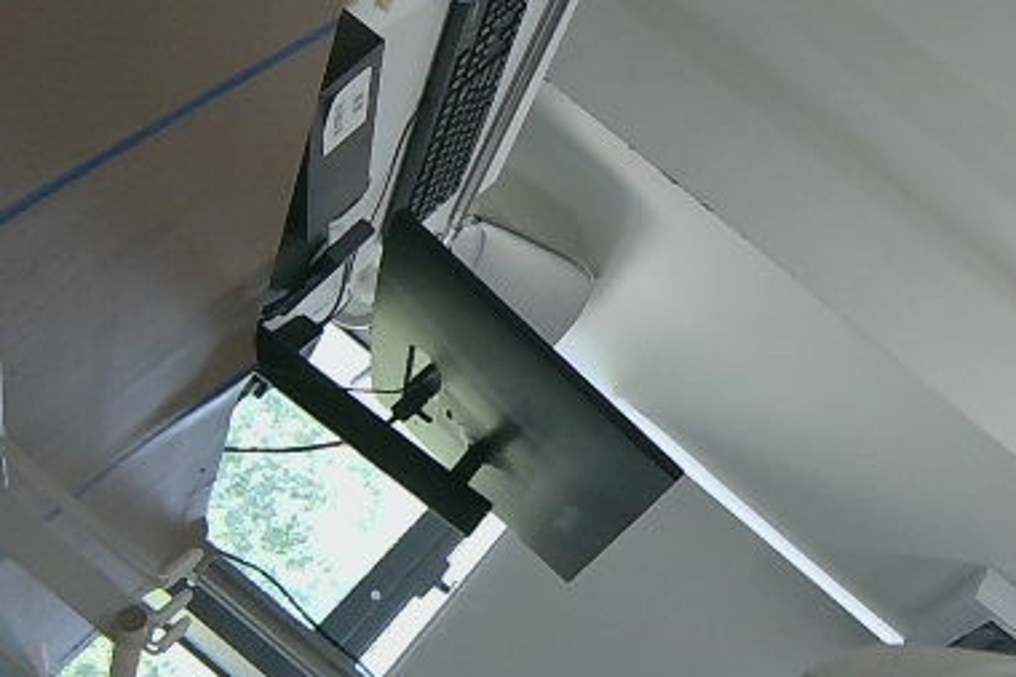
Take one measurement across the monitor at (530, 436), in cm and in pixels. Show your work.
Real size ≈ 31.2 cm
Edge pixels: (375, 290), (624, 526)
Apparent size = √((624 - 375)² + (526 - 290)²) = 343 px
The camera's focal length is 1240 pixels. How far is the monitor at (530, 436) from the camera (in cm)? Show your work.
Distance from the camera = focal length × real size / apparent size = 1240 × 31.2 / 343 = 112.8 cm
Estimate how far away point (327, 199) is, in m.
1.065
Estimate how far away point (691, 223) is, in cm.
243.4
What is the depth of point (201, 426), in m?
1.064
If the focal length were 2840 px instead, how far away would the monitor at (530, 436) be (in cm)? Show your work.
Distance from the camera = focal length × real size / apparent size = 2840 × 31.2 / 343 = 258.3 cm
